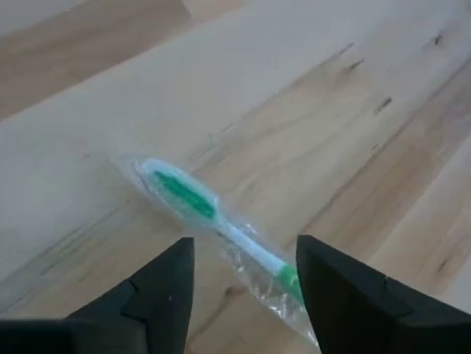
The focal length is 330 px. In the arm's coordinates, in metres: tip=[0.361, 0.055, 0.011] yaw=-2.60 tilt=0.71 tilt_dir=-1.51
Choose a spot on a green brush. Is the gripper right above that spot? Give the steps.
Green brush: pixel (196, 205)
Spot straight below the gripper: (224, 250)
Gap right in the picture ≈ -0.013 m
Gap up in the picture ≈ 0.016 m
Picture right, in the arm's axes = (cos(yaw), sin(yaw)) = (cos(-2.60), sin(-2.60)) = (-0.857, -0.516)
Picture up, in the arm's axes = (-sin(yaw), cos(yaw)) = (0.516, -0.857)
Move = gap right * picture right + gap up * picture up = -0.013 * (-0.857, -0.516) + 0.016 * (0.516, -0.857) = (0.019, -0.007) m
Target = tip + move = (0.361, 0.055) + (0.019, -0.007) = (0.380, 0.048) m
Distance to move = sqrt(0.019^2 + (-0.007)^2) = 0.02025 m
Lined up (within 0.02 m)? 0.02025 >= 0.02, so no
